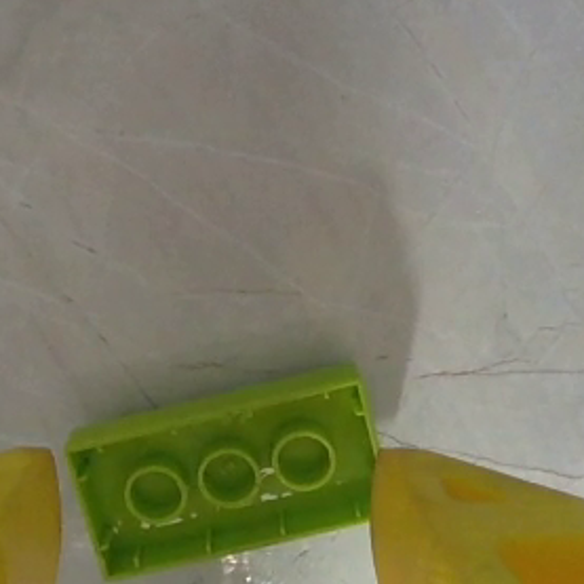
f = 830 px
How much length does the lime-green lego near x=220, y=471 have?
2.5 inches.
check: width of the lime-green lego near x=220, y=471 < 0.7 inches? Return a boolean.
False
